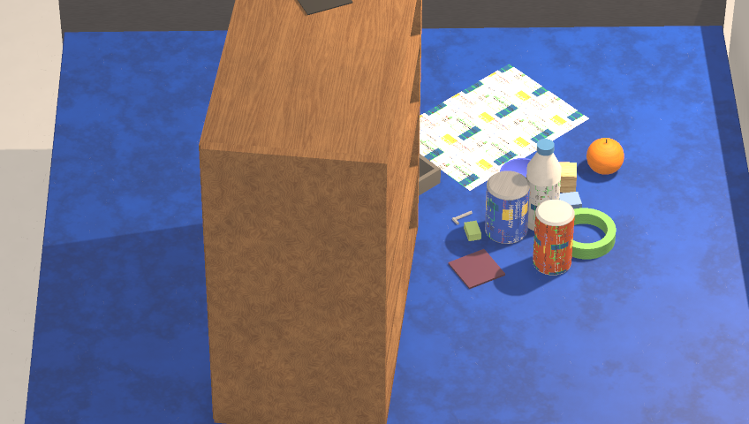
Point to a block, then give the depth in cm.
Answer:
[472,230], 478.6 cm

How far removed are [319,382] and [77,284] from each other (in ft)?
1.806

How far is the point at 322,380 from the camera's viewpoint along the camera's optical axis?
14.341 ft

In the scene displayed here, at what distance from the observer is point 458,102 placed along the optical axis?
5064 mm

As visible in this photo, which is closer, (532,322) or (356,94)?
(356,94)

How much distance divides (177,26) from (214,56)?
142mm

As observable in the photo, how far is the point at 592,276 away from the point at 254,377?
0.671m

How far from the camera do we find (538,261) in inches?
185.59

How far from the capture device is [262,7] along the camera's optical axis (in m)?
4.325

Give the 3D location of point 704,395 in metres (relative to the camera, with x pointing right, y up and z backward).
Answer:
(0.538, -0.299, -4.515)

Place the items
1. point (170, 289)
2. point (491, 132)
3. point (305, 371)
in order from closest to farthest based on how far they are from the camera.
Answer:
1. point (305, 371)
2. point (170, 289)
3. point (491, 132)

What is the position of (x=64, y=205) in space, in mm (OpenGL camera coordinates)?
(-542, 12, -4853)

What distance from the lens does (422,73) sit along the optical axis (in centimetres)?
512.5

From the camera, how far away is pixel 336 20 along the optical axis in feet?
14.111

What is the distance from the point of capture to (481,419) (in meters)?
4.474

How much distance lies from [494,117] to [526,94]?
3.62 inches

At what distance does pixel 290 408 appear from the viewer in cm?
442.3

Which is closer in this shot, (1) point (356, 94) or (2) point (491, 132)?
(1) point (356, 94)
